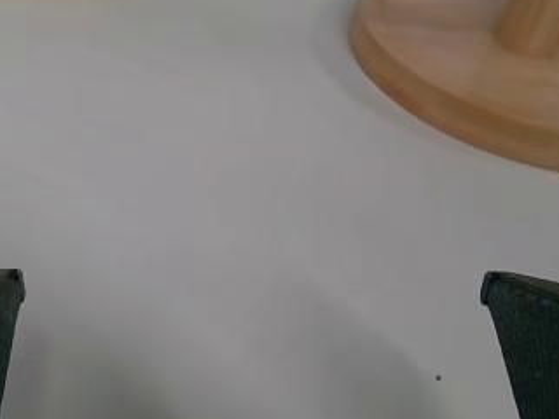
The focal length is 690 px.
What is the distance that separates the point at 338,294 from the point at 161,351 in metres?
0.04

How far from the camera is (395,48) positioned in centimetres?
24.1

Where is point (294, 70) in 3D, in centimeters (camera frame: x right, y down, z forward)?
(0.4, -4.7, 23.7)

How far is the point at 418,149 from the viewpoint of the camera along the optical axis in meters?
0.22

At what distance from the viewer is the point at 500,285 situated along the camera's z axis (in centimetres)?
10.3

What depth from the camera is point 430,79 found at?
0.755 ft

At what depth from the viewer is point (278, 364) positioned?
0.461 ft

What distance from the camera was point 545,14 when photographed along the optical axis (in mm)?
243

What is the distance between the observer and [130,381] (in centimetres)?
13.0

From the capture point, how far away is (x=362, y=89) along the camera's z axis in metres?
0.24

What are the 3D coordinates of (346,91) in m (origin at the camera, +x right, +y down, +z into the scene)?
(0.021, -0.039, 0.234)

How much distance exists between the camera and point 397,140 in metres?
0.22

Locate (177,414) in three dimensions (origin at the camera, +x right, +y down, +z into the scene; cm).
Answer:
(-1.9, 3.9, 12.8)
